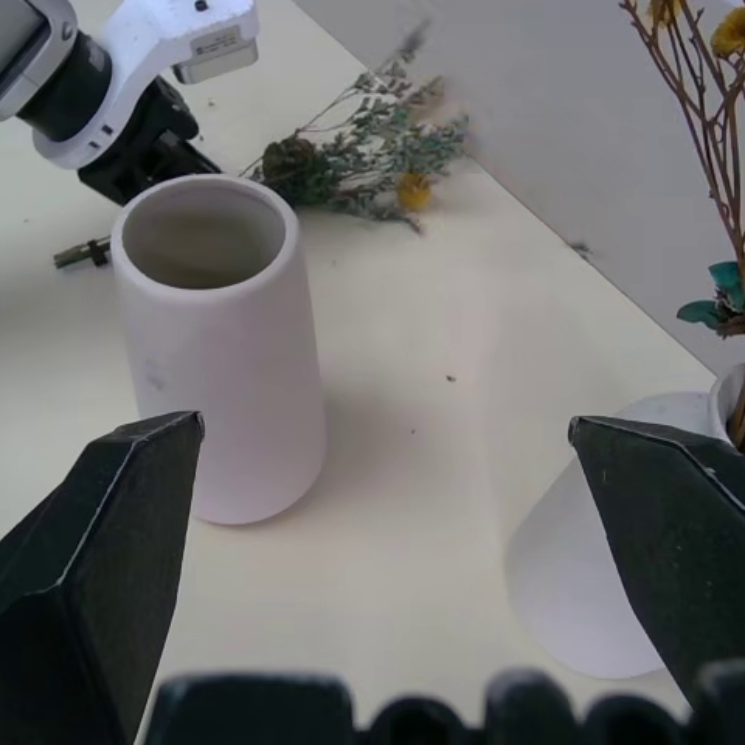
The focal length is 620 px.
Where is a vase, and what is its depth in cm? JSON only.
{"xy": [200, 348], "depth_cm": 18.8}
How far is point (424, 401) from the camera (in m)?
0.330
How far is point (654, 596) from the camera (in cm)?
8.1
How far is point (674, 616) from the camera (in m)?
0.077
